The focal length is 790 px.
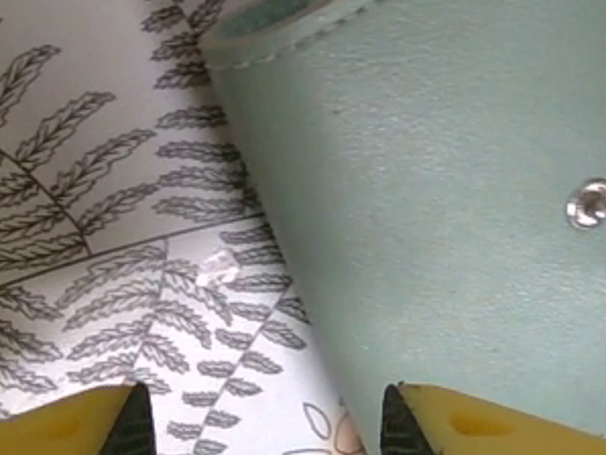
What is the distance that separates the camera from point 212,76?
0.10 metres

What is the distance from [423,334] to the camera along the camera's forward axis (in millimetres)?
125

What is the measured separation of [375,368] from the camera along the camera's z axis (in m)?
0.13

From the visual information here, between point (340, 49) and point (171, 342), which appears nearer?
point (340, 49)

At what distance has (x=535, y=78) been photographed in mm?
113

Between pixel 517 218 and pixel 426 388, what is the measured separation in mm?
43

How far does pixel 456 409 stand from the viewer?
85 millimetres

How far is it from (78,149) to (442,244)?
0.05 m

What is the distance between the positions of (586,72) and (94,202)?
0.239 feet

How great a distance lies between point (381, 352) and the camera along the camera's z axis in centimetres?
12.4

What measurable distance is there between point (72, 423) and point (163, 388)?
40mm

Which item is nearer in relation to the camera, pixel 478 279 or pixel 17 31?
pixel 17 31

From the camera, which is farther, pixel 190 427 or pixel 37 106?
pixel 190 427

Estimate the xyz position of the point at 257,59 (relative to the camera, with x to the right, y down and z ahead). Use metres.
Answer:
(-0.006, -0.021, 0.095)

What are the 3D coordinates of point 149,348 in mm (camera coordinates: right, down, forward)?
(-22, 17, 117)

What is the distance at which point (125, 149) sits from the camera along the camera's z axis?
0.10 m

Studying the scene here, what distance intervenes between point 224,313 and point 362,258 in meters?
0.02

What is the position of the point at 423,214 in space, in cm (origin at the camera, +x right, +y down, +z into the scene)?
(1.7, -0.2, 11.5)

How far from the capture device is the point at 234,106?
0.10 metres

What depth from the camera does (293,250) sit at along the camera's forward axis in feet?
0.38

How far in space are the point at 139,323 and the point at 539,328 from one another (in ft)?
0.21
